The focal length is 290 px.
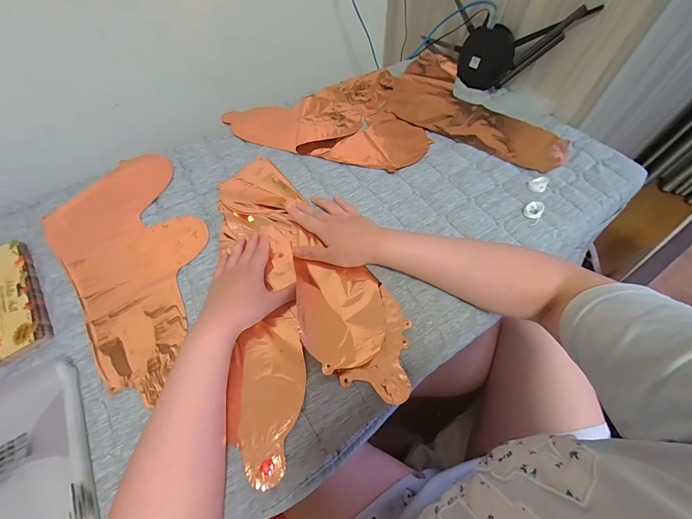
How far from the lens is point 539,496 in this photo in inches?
9.21

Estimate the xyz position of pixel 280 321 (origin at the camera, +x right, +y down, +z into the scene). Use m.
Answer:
(-0.089, 0.085, 0.404)

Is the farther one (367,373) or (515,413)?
(515,413)

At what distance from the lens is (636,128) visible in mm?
830

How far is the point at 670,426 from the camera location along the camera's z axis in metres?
0.205

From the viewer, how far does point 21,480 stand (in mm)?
308

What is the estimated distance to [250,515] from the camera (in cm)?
31.9

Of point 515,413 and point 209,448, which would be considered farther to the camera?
point 515,413

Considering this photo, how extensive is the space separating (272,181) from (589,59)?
1.933 ft

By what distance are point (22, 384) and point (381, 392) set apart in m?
0.433

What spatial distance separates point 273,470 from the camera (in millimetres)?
317

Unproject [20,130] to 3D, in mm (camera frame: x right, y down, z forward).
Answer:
(-825, -326, 747)

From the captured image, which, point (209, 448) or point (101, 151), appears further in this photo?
point (101, 151)

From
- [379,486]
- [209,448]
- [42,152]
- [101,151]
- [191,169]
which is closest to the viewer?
[209,448]

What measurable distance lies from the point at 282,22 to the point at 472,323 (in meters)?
0.858

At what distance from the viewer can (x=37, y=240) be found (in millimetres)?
480

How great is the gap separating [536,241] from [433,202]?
16.7 centimetres

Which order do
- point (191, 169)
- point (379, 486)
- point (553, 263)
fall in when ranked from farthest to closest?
point (191, 169) → point (379, 486) → point (553, 263)

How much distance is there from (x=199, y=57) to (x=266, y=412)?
88.5 centimetres

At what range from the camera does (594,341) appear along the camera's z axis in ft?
0.904

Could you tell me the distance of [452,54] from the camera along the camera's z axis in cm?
68.2

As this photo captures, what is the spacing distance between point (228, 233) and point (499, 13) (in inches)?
26.75

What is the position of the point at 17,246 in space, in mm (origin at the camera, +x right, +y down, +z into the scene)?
(-508, -20, 456)
